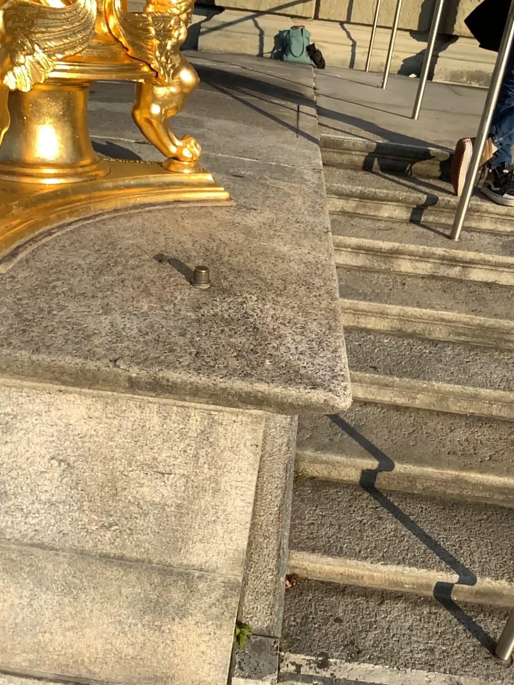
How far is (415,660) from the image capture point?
1.65m

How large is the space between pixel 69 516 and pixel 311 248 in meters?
0.78

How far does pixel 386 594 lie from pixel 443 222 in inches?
66.6

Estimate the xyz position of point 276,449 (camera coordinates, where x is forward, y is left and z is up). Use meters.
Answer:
(1.27, -0.04, -0.22)

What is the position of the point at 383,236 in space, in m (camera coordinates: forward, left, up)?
(2.71, -0.56, 0.47)

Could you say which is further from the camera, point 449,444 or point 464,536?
point 449,444

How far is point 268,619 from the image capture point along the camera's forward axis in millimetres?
1643

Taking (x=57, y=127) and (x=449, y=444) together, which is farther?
(x=449, y=444)

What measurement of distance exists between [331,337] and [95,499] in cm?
56

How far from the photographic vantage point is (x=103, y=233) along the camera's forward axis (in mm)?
1322

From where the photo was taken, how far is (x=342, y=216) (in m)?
2.81

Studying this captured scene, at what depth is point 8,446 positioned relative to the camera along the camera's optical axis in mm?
1148

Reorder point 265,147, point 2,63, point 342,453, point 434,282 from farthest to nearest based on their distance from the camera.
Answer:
point 434,282 > point 265,147 > point 342,453 > point 2,63

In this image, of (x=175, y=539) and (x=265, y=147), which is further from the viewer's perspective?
(x=265, y=147)

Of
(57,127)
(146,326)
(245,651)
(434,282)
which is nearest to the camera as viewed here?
(146,326)

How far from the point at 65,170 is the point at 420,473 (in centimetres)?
140

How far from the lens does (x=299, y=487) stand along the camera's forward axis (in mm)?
2036

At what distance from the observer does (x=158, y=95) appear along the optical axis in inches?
56.7

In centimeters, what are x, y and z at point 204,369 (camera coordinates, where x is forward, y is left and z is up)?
(92, 8, -4)

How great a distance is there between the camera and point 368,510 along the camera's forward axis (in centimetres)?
195

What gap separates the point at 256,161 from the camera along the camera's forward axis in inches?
83.7

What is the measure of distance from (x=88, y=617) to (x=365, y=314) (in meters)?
1.50

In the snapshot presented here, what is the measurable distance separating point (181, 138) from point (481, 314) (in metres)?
1.40
